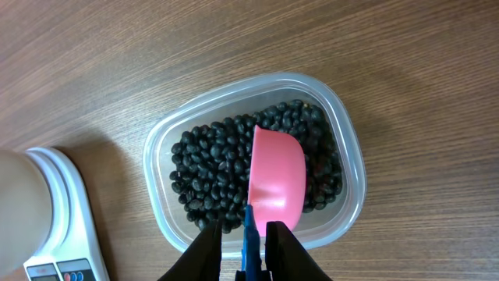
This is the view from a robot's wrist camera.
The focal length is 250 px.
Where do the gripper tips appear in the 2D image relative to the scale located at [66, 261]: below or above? above
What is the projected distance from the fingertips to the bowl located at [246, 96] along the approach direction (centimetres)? 10.2 centimetres
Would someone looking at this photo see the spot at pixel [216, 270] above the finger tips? no
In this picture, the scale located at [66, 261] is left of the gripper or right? left
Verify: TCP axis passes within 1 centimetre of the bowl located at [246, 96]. no
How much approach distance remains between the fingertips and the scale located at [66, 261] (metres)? 0.162 metres
